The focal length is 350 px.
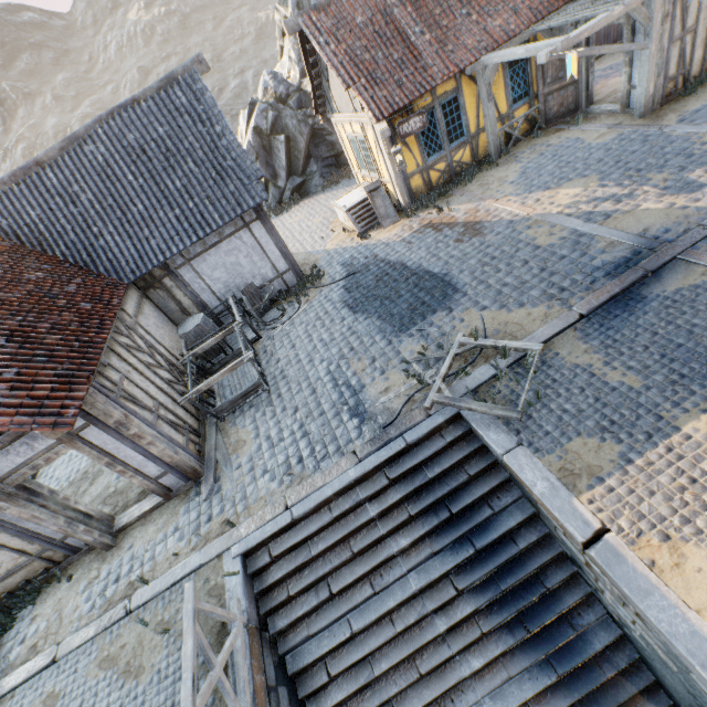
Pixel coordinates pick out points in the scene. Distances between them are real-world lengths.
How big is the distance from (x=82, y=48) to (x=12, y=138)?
27.0 metres

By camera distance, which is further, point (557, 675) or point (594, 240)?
point (594, 240)

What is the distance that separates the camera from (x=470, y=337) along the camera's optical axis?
22.9ft

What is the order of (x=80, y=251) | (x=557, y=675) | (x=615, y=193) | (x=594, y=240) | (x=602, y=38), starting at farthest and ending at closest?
(x=602, y=38) → (x=80, y=251) → (x=615, y=193) → (x=594, y=240) → (x=557, y=675)

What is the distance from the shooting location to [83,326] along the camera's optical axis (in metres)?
6.85

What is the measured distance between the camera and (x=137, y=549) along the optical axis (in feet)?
22.4

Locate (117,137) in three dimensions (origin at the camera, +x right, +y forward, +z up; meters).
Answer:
(-6.06, 9.08, 5.55)

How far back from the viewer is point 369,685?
5.30 m

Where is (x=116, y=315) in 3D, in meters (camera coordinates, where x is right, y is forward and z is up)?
(-5.14, 7.66, 0.83)

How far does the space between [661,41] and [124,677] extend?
1716cm

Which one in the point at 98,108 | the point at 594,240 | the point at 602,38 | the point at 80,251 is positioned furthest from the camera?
the point at 98,108

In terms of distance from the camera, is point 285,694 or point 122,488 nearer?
point 285,694

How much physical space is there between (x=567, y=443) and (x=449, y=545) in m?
2.39

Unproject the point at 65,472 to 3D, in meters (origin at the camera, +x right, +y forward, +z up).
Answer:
(-7.99, 9.82, -3.30)

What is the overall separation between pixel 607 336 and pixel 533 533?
3362 millimetres

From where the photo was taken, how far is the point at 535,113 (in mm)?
11602

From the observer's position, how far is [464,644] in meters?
5.17

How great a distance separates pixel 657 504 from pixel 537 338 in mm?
2948

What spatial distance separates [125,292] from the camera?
8688mm

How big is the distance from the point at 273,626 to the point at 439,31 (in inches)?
582

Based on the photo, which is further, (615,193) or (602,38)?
(602,38)

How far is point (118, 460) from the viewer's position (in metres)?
6.43

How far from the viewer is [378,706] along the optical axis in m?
5.20
